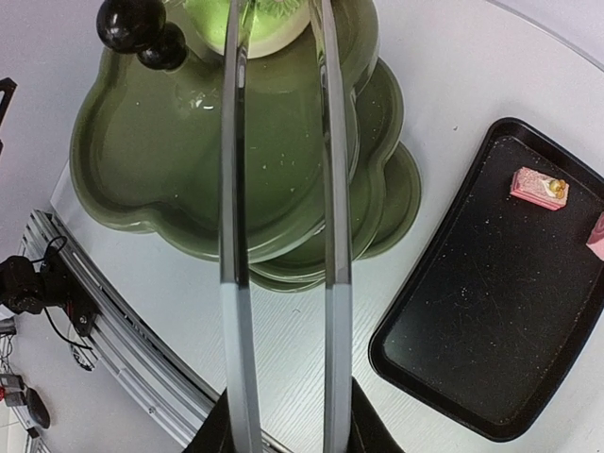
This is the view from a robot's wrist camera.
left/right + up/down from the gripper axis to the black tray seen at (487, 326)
Move 0.23 m to the right and 0.16 m down.
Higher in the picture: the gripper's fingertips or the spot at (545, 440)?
The gripper's fingertips are higher in the picture.
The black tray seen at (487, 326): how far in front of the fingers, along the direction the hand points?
0.17 m or so.
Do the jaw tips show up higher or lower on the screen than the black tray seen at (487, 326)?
The jaw tips are lower in the picture.
